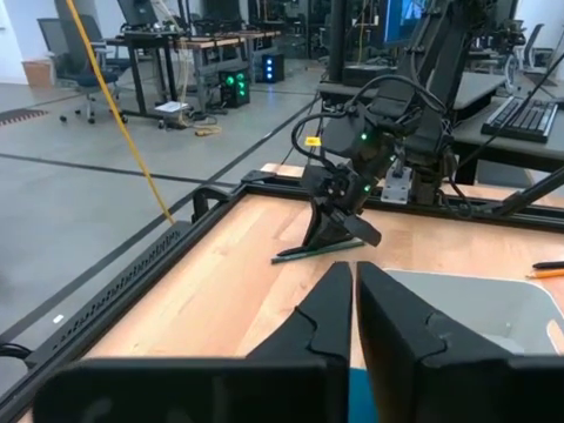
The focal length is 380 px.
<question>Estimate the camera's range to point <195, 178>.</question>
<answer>3.006m</answer>
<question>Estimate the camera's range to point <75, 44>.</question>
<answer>3.978m</answer>
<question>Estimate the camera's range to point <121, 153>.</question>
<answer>3.515m</answer>
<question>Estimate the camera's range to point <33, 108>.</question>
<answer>4.747m</answer>
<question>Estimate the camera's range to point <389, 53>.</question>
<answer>1.069m</answer>
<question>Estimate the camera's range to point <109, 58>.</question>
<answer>4.493m</answer>
